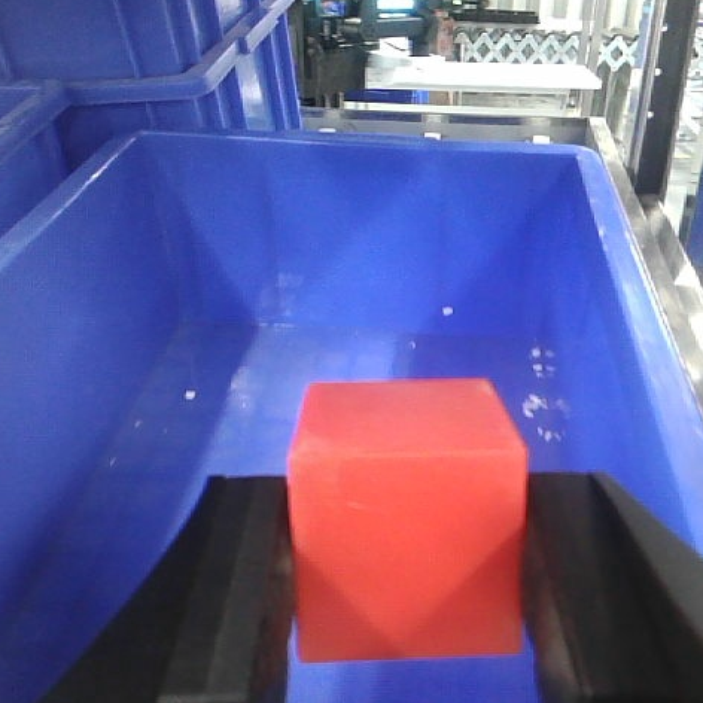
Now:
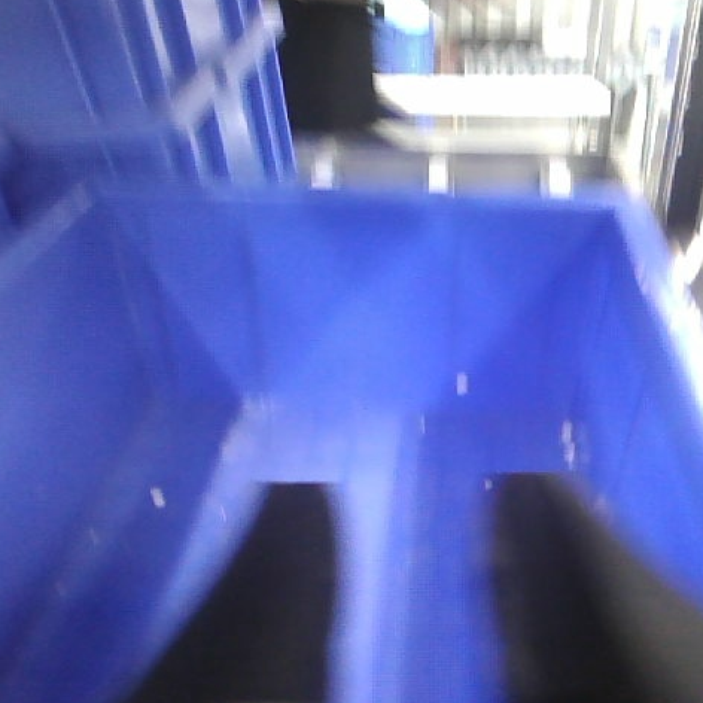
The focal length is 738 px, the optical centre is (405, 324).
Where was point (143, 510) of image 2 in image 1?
[177, 403]
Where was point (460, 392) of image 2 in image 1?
[446, 319]
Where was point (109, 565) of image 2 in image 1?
[152, 443]
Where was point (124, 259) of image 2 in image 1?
[160, 196]
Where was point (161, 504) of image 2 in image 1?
[193, 397]
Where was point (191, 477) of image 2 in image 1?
[216, 381]
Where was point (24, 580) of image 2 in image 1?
[86, 447]
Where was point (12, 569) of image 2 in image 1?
[78, 436]
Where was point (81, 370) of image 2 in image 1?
[127, 284]
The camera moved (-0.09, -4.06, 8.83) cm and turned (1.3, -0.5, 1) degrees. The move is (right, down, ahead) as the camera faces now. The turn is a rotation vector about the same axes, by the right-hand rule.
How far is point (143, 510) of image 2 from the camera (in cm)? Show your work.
Same point in image 1: (177, 403)
Lens distortion: small
With the camera's turn undone = (177, 403) rotated by (-1.3, 0.5, -1) degrees = (185, 424)
Disparity in y = 424 - 510 = -86 px
Pixels from centre = 424 - 324 = 100 px
Depth = (focal length × move down - pixels from centre × move ahead) / disparity = (738 × (-4.06) - 100 × 8.83) / (-86) = (-2996.28 - 883) / (-86) = -3879.28 / (-86) = 45.1 cm
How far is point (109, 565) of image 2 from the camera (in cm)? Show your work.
Same point in image 1: (152, 443)
Lens distortion: small
With the camera's turn undone = (152, 443) rotated by (-1.3, 0.5, -1) degrees = (160, 464)
Disparity in y = 464 - 565 = -101 px
Pixels from centre = 464 - 324 = 140 px
Depth = (focal length × move down - pixels from centre × move ahead) / disparity = (738 × (-4.06) - 140 × 8.83) / (-101) = (-2996.28 - 1236.2) / (-101) = -4232.48 / (-101) = 41.9 cm
